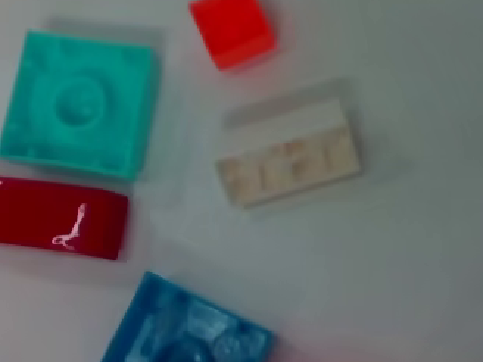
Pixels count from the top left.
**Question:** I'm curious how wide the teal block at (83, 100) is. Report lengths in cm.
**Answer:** 3.2

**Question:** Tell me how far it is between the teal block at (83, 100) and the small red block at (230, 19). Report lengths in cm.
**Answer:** 4.0

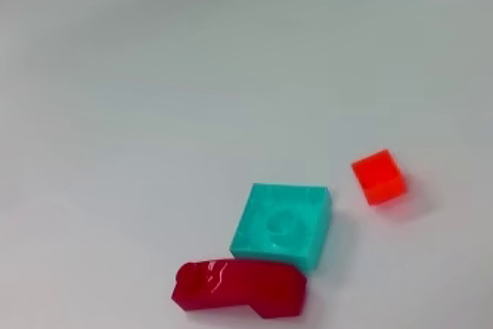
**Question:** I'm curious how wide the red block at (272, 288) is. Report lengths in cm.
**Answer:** 1.6

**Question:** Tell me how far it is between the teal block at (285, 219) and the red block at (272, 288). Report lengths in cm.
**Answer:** 2.9

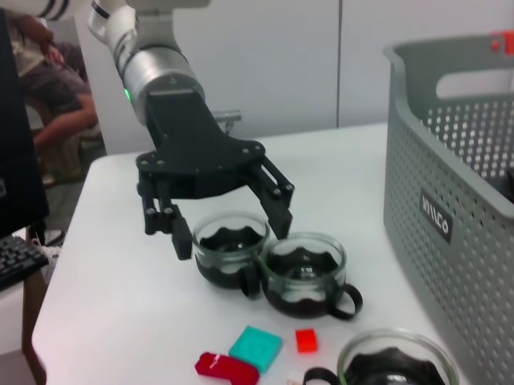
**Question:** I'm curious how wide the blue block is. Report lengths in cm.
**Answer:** 3.3

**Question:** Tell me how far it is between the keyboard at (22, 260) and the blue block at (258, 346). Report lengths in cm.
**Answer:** 61.0

